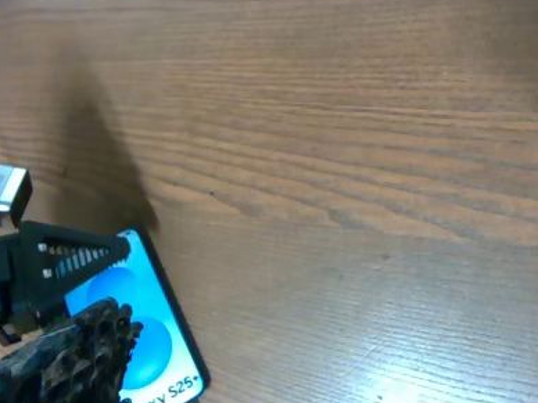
how far away is the phone at pixel (165,377) from the camera in this shot
A rough figure will do. approx. 36 cm
What's the image-vertical offset of the phone at pixel (165,377) from the gripper's line in the wrist camera? A rough figure will do. 24 cm down
How far must the arm move sideways so the gripper is aligned with the phone at pixel (165,377)? A rough figure will do. 14 cm left
